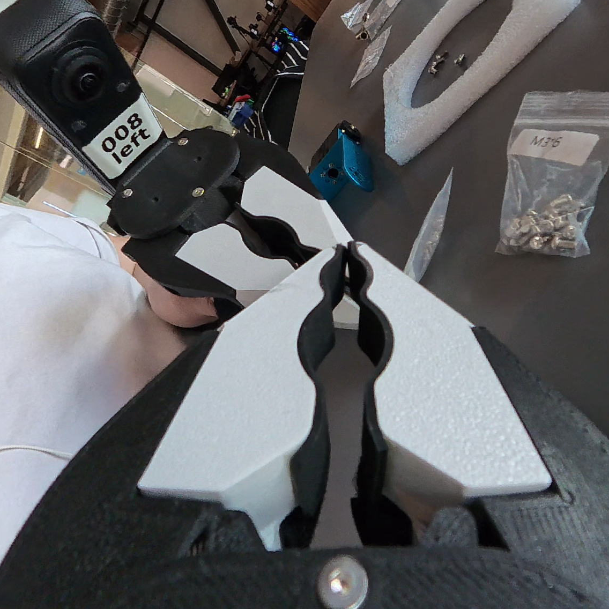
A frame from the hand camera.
Checking the point at [267, 270] against the point at [284, 317], the one with less depth is the point at [284, 317].
The camera sees the point at [2, 441] at a depth of 24.9 centimetres.
The distance from the camera to the point at [541, 32] is 18.7 centimetres.
The actual distance between the point at [284, 317] and the point at [117, 439] is close to 4.1 centimetres.
The point at [556, 203] lies at roughly 13.3 centimetres from the camera.
Seen from the camera, the point at [499, 316] lies at a depth of 14.7 centimetres.
